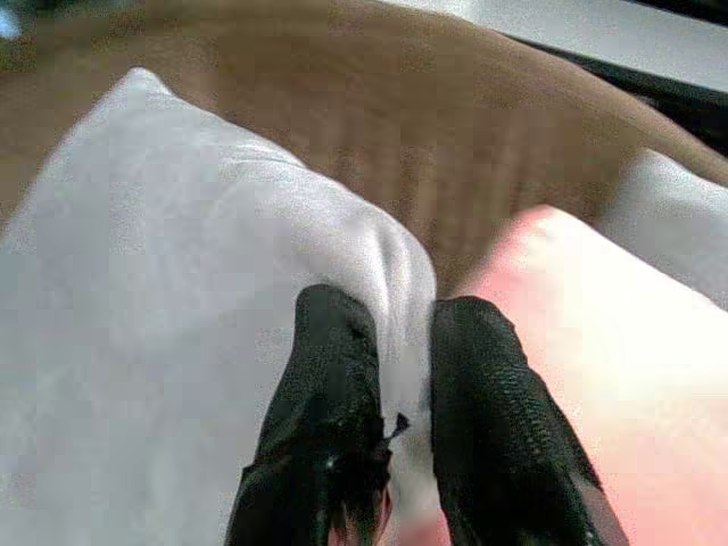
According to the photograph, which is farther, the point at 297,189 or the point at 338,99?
the point at 338,99

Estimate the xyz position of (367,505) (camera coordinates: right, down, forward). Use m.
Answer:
(0.000, 0.034, 0.065)

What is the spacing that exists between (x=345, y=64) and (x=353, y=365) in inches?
16.81

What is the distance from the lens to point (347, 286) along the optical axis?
0.294ft

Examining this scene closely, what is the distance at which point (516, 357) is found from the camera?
0.07 metres

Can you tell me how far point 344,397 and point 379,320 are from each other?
23 millimetres

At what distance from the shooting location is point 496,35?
1.544 feet

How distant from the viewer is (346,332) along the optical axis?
7.6cm

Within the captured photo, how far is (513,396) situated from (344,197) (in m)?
0.06

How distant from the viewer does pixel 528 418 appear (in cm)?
6.1

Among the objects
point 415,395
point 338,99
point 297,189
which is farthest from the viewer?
point 338,99

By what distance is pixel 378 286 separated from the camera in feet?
0.29

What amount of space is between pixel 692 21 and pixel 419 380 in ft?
3.58

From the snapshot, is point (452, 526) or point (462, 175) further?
point (462, 175)

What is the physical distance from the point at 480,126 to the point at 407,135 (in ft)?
0.24

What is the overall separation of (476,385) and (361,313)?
0.02 metres

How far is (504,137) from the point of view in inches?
17.92

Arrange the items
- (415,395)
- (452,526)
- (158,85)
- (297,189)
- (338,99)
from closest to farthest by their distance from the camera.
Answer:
(452,526), (415,395), (297,189), (158,85), (338,99)

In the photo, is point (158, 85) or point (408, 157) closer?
point (158, 85)

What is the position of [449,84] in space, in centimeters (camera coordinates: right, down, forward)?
(8.0, -18.0, 45.1)

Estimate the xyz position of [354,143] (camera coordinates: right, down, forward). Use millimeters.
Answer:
(-13, -123, 453)

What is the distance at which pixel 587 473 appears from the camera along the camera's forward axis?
0.06m

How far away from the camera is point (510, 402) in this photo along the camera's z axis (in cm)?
6.3
